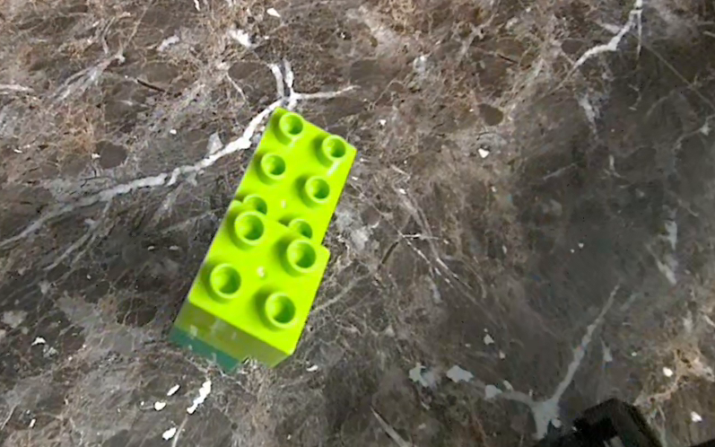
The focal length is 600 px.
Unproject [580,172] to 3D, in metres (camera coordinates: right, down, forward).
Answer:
(0.138, -0.030, 0.442)

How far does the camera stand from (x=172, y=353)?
0.931ft

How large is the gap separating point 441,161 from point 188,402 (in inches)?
8.36

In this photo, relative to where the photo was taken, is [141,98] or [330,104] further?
[330,104]

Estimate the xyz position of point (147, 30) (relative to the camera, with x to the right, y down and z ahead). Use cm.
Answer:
(-12.8, -10.9, 35.0)

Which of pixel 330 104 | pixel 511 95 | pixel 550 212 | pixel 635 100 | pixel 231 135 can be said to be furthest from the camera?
pixel 635 100

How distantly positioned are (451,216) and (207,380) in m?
0.177

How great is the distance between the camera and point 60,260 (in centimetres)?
27.7

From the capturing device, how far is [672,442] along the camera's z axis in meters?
0.383

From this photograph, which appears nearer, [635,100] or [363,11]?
[363,11]

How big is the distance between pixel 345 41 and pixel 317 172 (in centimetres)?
22.5

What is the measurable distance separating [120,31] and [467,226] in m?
0.234

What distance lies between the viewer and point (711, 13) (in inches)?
22.44

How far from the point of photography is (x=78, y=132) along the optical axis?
30.7 cm

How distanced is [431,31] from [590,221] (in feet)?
0.511

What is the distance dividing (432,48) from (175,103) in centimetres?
18.5

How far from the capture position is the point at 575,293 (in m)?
0.399

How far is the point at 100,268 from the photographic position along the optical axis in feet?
0.932

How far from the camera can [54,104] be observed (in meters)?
0.308

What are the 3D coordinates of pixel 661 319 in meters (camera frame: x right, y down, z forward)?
(0.177, 0.057, 0.417)

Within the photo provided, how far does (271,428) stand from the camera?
290 millimetres

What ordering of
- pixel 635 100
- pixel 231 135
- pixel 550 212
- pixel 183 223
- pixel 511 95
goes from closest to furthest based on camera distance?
pixel 183 223, pixel 231 135, pixel 550 212, pixel 511 95, pixel 635 100

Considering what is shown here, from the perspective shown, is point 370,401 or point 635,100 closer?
point 370,401
